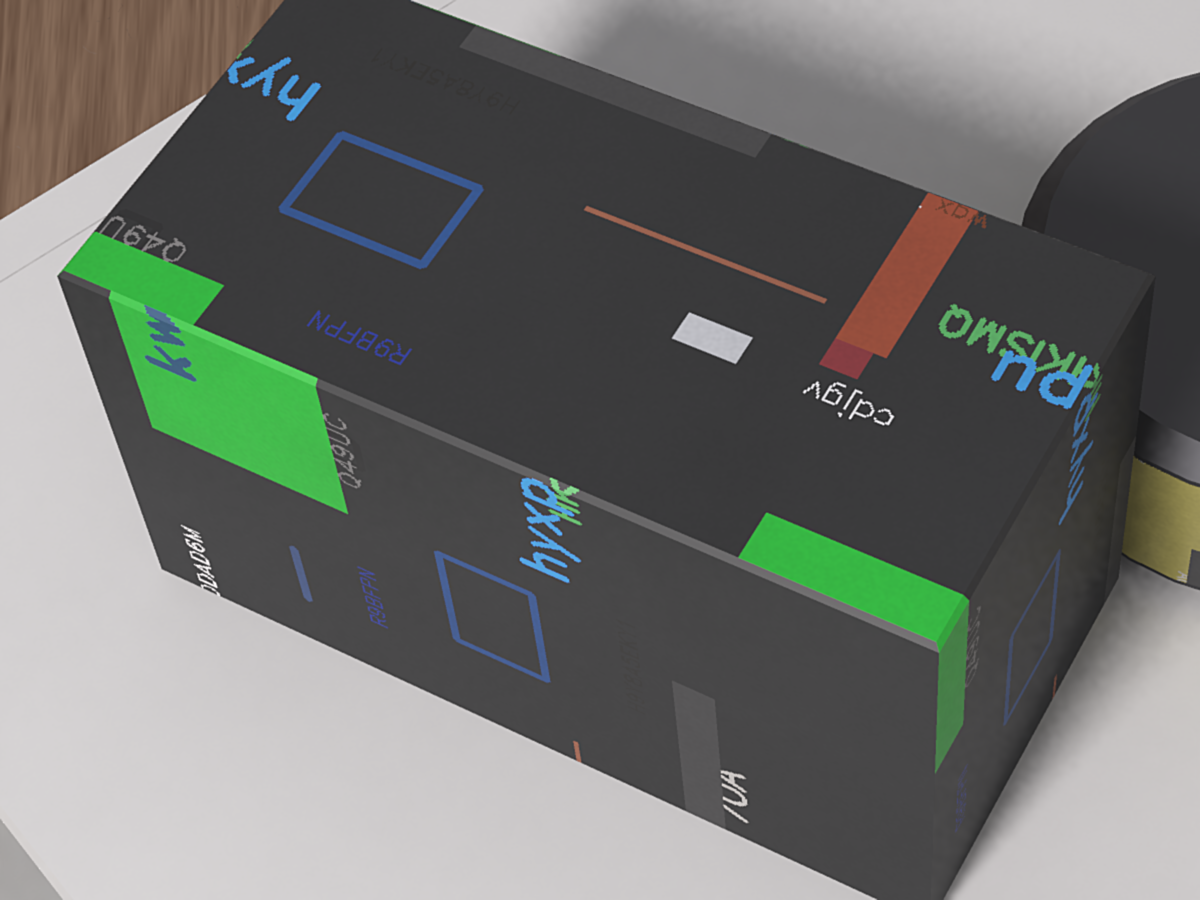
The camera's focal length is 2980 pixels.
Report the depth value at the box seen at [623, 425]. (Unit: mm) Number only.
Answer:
385
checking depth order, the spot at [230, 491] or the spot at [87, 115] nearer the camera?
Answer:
spot at [230, 491]
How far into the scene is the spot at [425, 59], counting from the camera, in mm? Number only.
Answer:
425
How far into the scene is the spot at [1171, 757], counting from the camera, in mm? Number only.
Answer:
436
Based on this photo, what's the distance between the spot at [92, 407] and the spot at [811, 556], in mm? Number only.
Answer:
162
